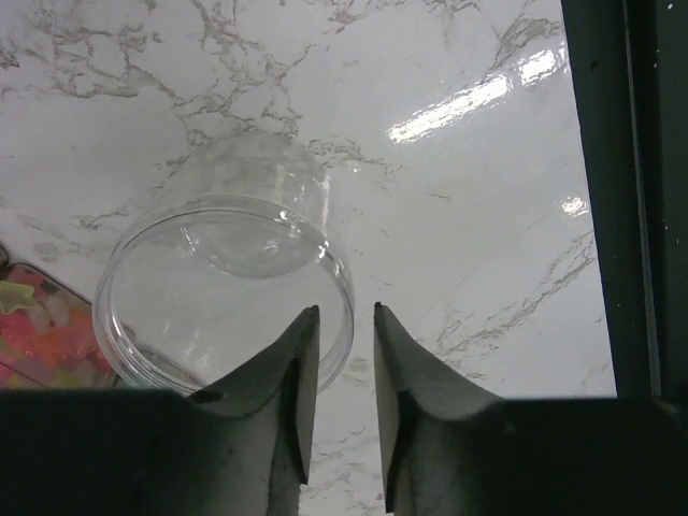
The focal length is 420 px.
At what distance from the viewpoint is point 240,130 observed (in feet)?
0.659

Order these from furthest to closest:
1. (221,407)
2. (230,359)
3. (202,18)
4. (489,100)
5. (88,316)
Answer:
(230,359)
(88,316)
(489,100)
(202,18)
(221,407)

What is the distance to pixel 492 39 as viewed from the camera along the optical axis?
19.2 cm

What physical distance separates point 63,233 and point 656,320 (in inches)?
15.05

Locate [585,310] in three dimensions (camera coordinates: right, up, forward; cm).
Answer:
(16.0, -3.4, 28.4)

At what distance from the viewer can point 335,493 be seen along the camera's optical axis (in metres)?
0.365

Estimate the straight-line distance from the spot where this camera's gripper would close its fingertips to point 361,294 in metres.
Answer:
0.109

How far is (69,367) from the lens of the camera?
0.796 ft

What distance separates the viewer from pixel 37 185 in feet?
0.670

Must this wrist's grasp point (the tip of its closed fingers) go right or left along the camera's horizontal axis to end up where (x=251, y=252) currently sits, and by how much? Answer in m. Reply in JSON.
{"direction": "left", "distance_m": 0.052}

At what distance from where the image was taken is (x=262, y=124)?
0.200 meters

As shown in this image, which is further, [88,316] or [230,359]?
[230,359]

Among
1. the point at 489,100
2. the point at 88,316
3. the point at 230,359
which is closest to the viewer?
the point at 489,100

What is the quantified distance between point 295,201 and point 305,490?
267 millimetres

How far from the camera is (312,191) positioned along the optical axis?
22.1 cm

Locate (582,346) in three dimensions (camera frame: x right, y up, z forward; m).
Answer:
(0.167, -0.063, 0.302)

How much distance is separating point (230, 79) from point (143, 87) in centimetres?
3.9

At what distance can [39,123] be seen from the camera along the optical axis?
0.623 ft

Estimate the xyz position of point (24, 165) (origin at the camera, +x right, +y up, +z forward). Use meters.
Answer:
(-0.155, 0.045, 0.199)

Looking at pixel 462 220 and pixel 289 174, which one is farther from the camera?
pixel 462 220

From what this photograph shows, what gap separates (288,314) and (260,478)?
193 millimetres

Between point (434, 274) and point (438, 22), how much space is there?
13.5cm

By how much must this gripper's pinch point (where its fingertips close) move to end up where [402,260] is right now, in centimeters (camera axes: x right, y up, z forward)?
(3.2, 1.8, 9.9)

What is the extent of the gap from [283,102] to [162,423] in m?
0.182

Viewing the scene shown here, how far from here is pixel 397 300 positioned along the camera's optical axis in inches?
10.35

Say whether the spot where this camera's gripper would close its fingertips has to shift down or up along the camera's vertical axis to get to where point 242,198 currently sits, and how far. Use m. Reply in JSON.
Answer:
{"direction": "up", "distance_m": 0.048}

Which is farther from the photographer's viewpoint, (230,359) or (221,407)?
(230,359)
